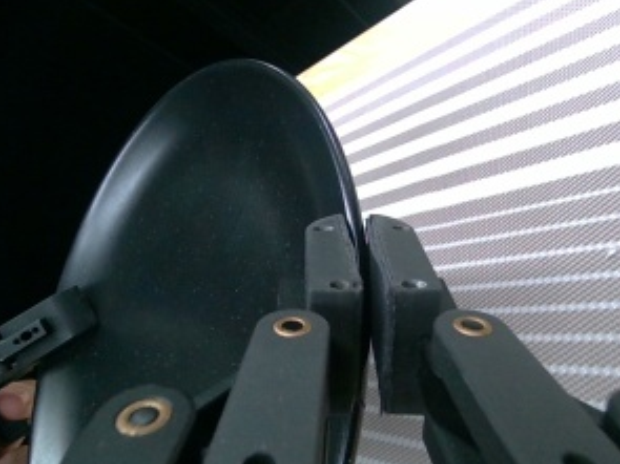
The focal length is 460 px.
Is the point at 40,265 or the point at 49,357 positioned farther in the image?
the point at 40,265

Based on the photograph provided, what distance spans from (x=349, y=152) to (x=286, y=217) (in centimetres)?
20.8

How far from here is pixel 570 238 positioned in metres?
0.20

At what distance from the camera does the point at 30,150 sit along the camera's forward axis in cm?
111.7

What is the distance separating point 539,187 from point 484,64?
0.341ft

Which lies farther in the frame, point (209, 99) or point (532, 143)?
point (532, 143)

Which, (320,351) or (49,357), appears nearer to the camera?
(320,351)

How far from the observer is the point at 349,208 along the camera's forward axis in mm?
108

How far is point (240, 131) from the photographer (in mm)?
190

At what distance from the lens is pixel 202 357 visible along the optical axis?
0.614 feet

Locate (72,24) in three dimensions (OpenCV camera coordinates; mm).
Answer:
(-606, -533, 1165)

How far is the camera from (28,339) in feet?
0.72

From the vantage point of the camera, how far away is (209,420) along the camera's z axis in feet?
0.20

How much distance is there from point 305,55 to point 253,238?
1559mm

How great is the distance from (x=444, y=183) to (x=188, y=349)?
17.1 centimetres

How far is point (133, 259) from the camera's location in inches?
9.00

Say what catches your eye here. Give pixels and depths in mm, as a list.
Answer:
- plate [209,259]: 201 mm

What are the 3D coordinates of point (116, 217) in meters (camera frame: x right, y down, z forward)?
(-0.101, -0.008, 0.240)
